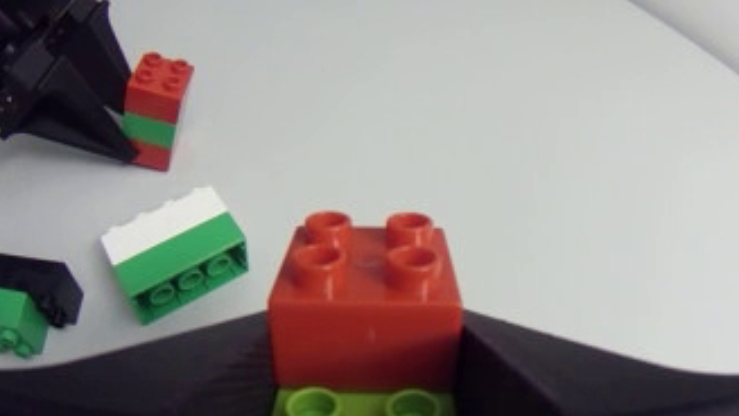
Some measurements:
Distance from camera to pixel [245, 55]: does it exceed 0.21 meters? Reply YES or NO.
YES.

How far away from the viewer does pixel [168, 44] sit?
0.367 meters.

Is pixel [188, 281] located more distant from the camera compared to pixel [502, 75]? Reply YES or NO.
NO.

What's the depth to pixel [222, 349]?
0.072 meters.

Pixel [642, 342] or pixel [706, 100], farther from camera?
Pixel [706, 100].

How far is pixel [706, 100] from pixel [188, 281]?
0.505 meters.

